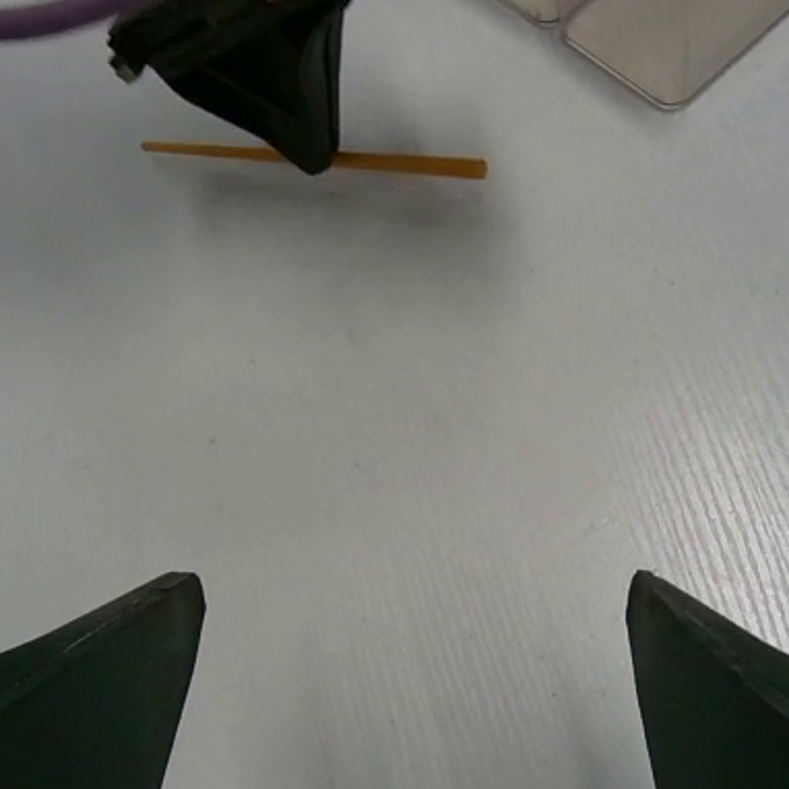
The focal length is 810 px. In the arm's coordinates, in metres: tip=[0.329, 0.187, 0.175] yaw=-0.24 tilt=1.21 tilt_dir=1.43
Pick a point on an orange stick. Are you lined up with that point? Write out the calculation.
Orange stick: at (461, 168)
Going straight down, the gripper lands at: (531, 681)
Gap right in the image ≈ -0.026 m
Gap up in the image ≈ 0.228 m
Image right, in the arm's axes = (cos(yaw), sin(yaw)) = (cos(-0.24), sin(-0.24)) = (0.971, -0.238)
Image up, in the arm's axes = (-sin(yaw), cos(yaw)) = (0.238, 0.971)
Move = gap right * image right + gap up * image up = -0.026 * (0.971, -0.238) + 0.228 * (0.238, 0.971) = (0.029, 0.228) m
New position = tip + move = (0.329, 0.187) + (0.029, 0.228) = (0.358, 0.415) m
Distance to move = sqrt(0.029^2 + 0.228^2) = 0.230 m
Lined up (within 0.02 m)? 0.230 >= 0.02, so no
